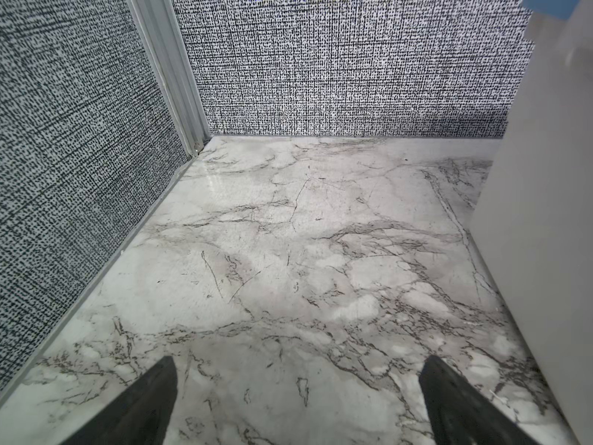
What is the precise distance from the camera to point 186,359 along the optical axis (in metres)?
0.185

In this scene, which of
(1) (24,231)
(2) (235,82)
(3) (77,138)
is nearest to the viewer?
(1) (24,231)

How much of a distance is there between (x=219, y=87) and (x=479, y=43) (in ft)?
1.299

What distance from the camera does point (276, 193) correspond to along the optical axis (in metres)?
0.315

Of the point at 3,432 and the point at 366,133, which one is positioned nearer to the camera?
the point at 3,432

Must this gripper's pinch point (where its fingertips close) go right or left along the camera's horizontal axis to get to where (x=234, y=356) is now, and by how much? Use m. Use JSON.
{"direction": "left", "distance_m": 0.046}

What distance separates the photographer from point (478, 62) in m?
0.360

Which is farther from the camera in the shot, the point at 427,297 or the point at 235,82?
the point at 235,82

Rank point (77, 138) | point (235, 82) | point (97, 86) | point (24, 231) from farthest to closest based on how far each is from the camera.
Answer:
1. point (235, 82)
2. point (97, 86)
3. point (77, 138)
4. point (24, 231)

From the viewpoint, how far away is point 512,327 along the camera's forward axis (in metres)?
0.184

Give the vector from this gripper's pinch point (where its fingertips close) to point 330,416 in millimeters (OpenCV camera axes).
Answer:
(22, 62, 62)

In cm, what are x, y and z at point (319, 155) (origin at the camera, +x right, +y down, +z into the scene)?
(3.5, -9.3, 37.1)

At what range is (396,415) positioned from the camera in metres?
0.152

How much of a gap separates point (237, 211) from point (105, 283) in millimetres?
145

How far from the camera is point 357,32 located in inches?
14.27

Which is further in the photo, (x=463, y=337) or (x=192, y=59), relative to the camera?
(x=192, y=59)

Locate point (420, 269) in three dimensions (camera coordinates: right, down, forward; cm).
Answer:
(11.2, 4.0, 22.5)

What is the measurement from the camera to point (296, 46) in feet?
1.262

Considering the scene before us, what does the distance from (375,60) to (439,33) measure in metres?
0.086

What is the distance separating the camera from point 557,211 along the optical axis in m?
0.144

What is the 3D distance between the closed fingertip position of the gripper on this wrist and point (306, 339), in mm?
101

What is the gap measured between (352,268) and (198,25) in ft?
1.347

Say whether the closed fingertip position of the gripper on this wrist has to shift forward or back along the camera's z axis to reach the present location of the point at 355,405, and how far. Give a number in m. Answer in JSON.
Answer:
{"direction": "forward", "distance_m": 0.065}

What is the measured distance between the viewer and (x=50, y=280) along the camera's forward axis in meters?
0.264

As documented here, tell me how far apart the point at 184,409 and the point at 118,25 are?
428mm

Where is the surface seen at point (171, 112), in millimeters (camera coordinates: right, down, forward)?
(-218, -178, 437)

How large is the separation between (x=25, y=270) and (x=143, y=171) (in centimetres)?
18.6
